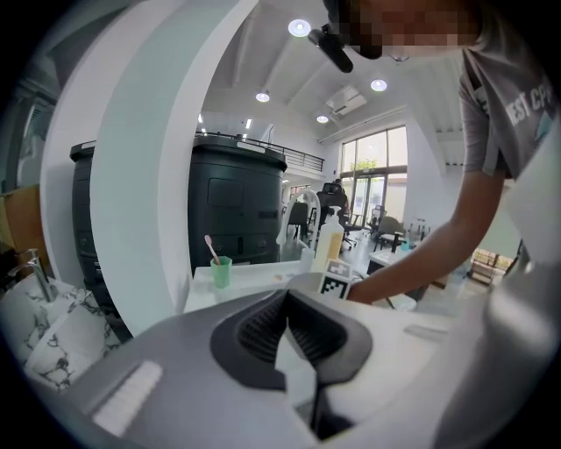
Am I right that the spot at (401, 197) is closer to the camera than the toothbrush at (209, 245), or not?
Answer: no
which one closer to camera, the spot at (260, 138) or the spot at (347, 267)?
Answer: the spot at (347, 267)
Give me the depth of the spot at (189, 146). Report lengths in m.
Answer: 0.37m
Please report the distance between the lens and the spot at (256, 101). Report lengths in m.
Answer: 4.30m
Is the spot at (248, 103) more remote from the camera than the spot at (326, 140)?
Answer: no
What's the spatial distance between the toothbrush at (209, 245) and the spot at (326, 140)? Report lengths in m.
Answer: 7.52m
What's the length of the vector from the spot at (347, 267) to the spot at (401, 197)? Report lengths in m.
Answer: 5.39m
